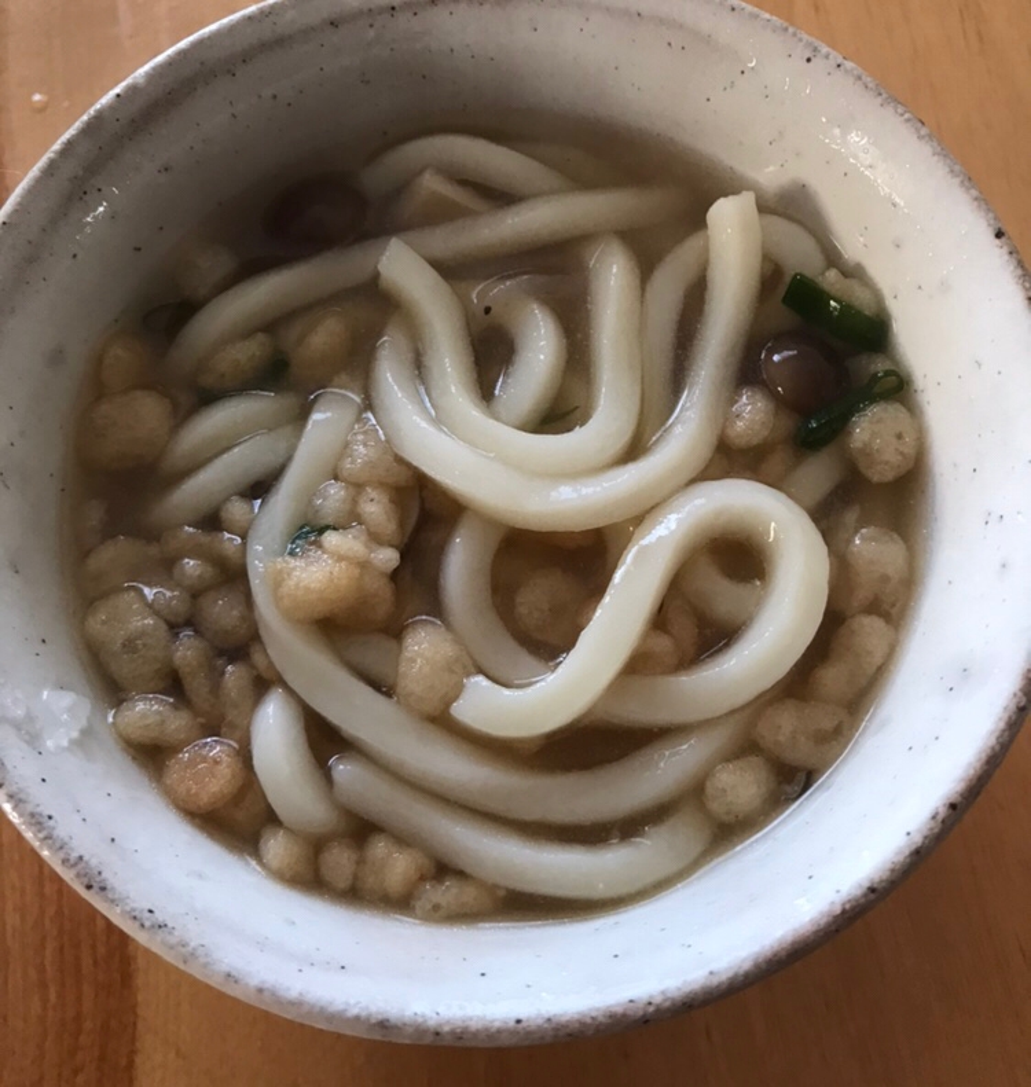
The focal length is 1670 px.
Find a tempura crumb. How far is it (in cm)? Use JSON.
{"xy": [129, 642], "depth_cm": 20.7}
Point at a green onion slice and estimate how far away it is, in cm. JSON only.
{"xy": [835, 315], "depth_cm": 21.8}
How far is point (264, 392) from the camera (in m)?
0.225
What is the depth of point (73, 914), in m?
0.208
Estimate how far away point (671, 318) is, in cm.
22.8
